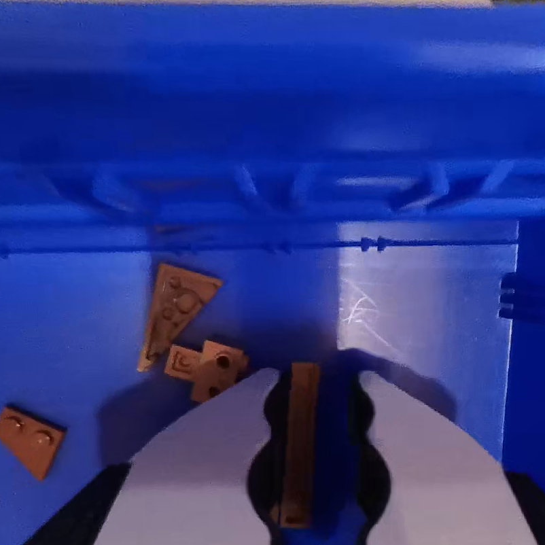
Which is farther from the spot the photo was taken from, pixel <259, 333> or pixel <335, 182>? pixel <259, 333>
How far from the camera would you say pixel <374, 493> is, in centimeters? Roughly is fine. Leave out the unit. 9
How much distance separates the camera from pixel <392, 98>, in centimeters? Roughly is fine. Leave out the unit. 5
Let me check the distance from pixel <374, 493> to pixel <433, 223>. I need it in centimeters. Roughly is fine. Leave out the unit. 7
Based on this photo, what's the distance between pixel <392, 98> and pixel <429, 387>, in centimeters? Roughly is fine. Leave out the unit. 11
